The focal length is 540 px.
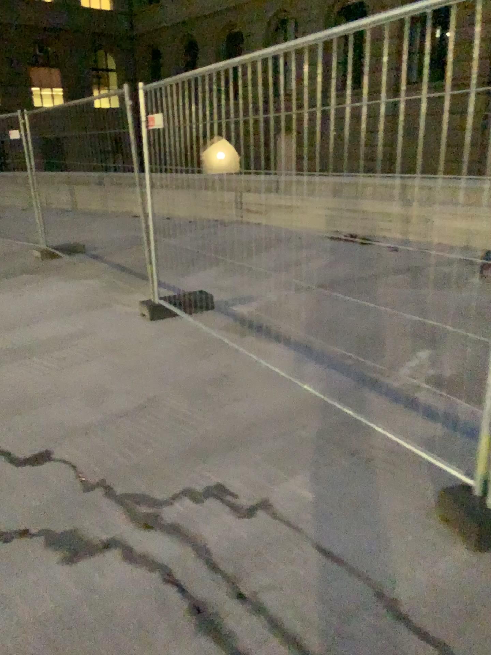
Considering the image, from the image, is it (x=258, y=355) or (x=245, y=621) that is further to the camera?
(x=258, y=355)

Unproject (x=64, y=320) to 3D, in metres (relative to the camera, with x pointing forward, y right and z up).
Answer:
(4.95, -1.66, 0.00)

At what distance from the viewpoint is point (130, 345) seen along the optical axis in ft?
13.9

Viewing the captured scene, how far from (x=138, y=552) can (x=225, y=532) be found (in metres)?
0.35

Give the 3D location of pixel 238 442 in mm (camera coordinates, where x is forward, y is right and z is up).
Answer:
(2852, -35, -648)

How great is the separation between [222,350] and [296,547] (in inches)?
83.5

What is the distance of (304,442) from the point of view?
2818mm

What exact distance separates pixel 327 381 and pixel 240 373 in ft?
1.96

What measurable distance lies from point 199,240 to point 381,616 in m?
2.83

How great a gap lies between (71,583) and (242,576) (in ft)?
2.04

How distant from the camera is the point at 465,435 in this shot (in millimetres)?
2746

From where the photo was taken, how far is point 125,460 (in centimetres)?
271

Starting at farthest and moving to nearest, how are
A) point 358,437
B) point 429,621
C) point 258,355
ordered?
point 258,355, point 358,437, point 429,621

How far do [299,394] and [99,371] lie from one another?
144cm

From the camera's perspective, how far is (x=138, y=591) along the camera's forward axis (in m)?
1.90

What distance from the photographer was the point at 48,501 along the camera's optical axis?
7.93ft

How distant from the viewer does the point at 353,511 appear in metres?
2.27

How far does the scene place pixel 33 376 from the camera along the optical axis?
3.76 meters

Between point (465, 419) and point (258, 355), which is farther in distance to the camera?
point (258, 355)

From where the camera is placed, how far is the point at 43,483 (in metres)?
2.55

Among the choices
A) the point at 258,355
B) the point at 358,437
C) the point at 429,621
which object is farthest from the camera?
the point at 258,355

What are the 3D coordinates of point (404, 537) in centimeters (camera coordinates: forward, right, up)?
(211, 62, -85)
